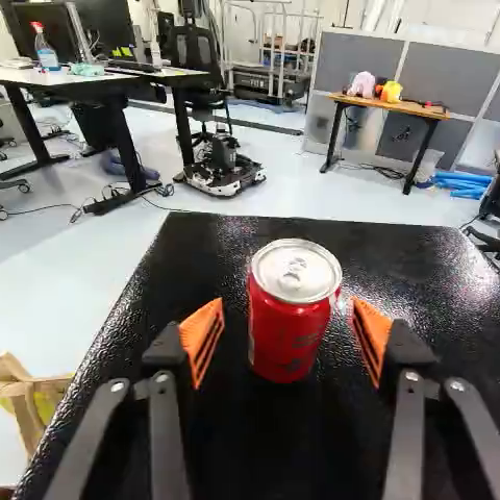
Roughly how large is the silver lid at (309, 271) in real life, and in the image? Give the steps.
Real size: about 5.6 cm
Edge pixels: (252, 271), (341, 271)
Size in the image = 341 - 252 = 89 px
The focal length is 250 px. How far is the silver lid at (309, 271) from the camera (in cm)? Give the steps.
Depth = focal length * real size / size in the image = 250 * 5.6 / 89 = 15.7 cm
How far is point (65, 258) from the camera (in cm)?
136.4
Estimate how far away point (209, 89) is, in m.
2.292
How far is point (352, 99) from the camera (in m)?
2.099
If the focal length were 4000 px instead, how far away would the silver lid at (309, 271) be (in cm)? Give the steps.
Depth = focal length * real size / size in the image = 4000 * 5.6 / 89 = 251.7 cm
